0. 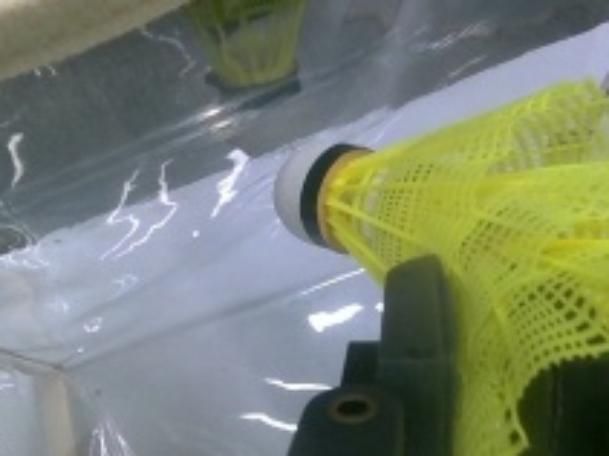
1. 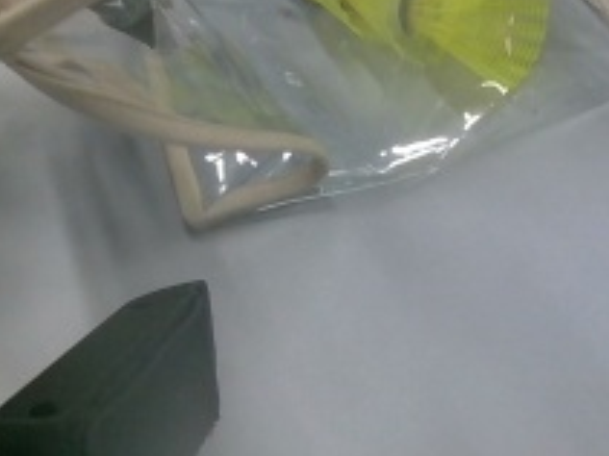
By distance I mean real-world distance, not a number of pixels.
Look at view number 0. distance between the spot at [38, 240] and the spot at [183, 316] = 3.1 in
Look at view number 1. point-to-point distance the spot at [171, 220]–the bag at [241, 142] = 3.4 in
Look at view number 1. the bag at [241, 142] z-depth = 9.3 in
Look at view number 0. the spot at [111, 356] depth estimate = 10.5 in
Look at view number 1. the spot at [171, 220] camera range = 12.1 in
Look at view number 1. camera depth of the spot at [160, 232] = 12.0 in
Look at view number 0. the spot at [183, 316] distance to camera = 10.8 in
